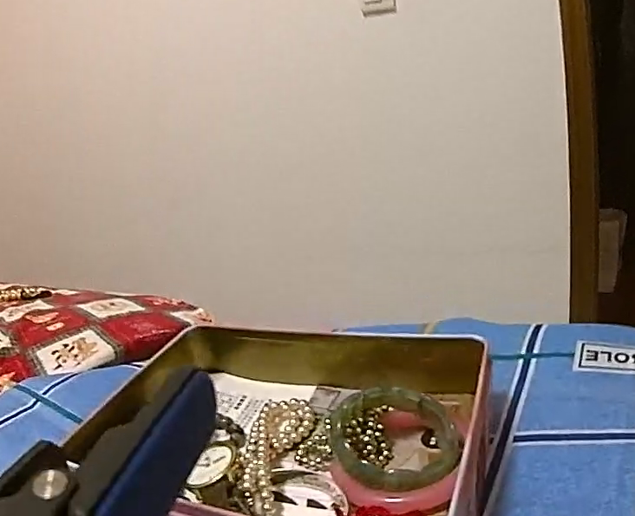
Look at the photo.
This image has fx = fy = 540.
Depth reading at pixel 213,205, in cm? 151 cm
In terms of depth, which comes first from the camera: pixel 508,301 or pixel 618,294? pixel 508,301
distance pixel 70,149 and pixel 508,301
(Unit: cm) 148 cm
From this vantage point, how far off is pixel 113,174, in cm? 162 cm
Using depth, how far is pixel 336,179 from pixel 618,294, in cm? 121 cm
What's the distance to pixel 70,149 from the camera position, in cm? 167 cm
